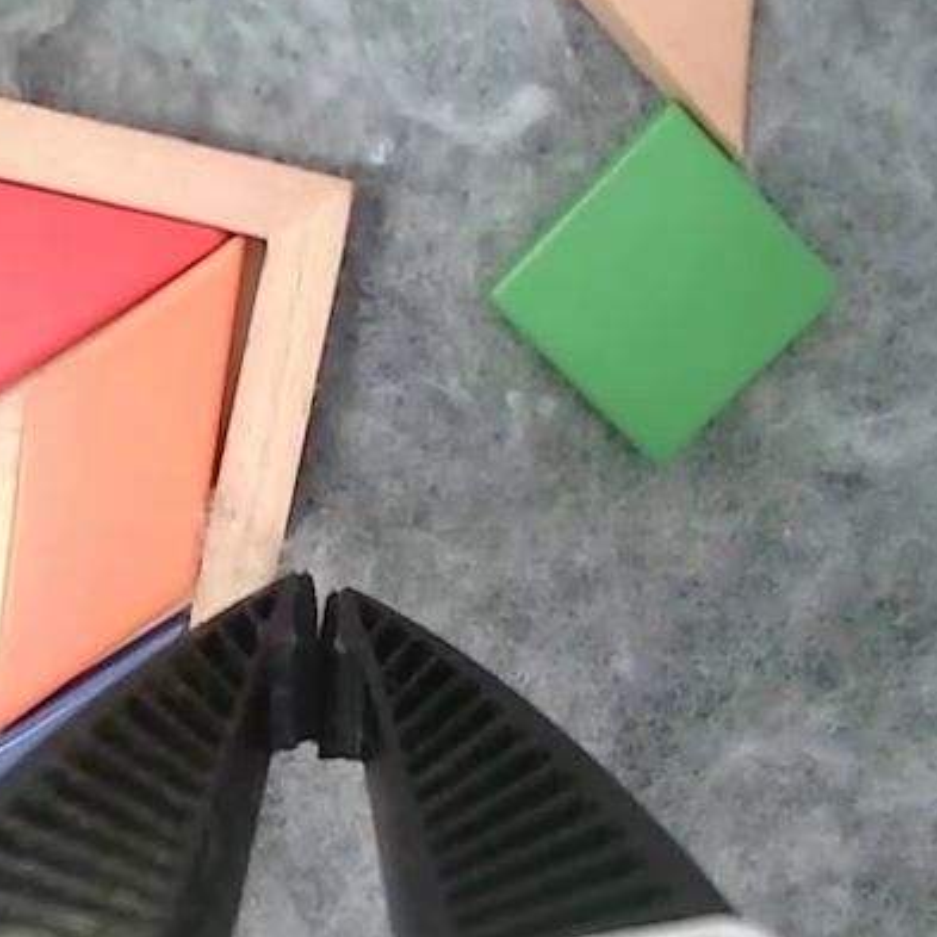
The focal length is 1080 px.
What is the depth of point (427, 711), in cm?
10.7
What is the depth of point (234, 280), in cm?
14.4
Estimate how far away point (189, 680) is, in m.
0.112
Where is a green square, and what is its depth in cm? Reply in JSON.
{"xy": [671, 287], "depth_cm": 14.9}
